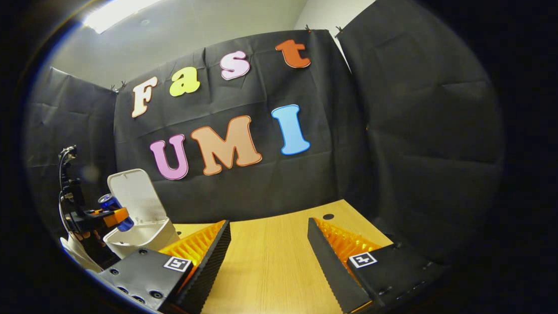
<question>Estimate the camera's range to the wooden table near column 271, row 274. Round it.</question>
<answer>37 cm</answer>
<question>distance the point at column 323, row 137 and the wooden table near column 271, row 274
Round it.</question>
<answer>75 cm</answer>
<question>So is the point at column 156, row 159 further from the camera than 200 cm, would you say?</question>
<answer>No</answer>
<question>Depth reading at the point at column 224, row 46? Round it.</question>
<answer>86 cm</answer>
